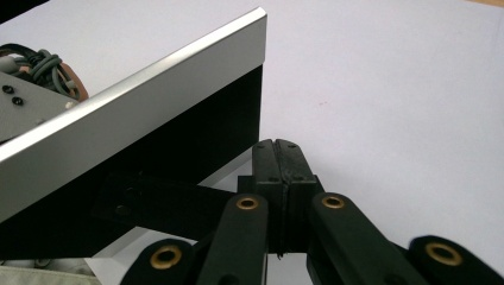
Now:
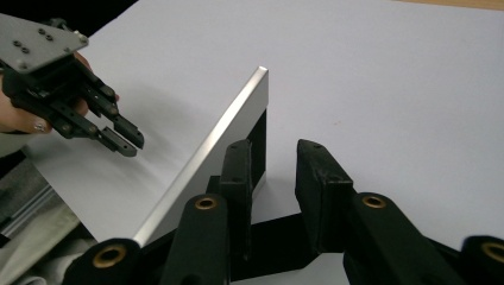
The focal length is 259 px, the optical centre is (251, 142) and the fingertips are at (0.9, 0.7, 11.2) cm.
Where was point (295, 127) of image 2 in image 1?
[279, 102]
